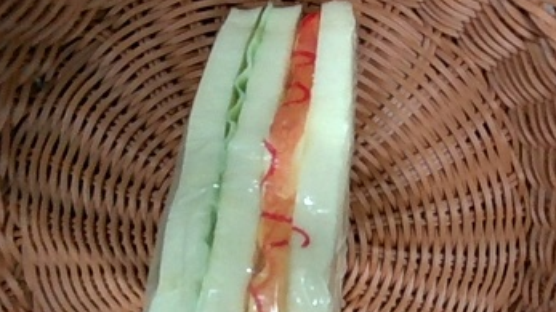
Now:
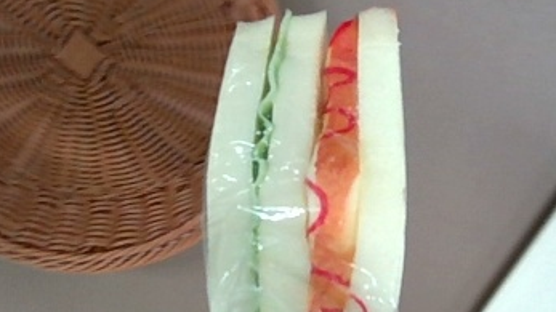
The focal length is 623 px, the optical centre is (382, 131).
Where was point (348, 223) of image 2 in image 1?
moved
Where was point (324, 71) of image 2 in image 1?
moved
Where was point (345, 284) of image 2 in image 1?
moved
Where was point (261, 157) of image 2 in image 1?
moved
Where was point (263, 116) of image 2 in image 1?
moved
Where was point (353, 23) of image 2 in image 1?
moved
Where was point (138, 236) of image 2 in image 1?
out of view
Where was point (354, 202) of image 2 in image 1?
moved
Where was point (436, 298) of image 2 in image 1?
out of view
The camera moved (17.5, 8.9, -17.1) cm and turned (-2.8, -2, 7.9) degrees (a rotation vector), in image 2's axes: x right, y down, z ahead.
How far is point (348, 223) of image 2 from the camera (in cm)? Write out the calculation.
Match in image 1: it moved, so can't triangulate
Depth by eye ~ 12.7 cm
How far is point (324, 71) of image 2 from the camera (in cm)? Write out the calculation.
Match in image 1: it moved, so can't triangulate
Depth by eye ~ 14.4 cm
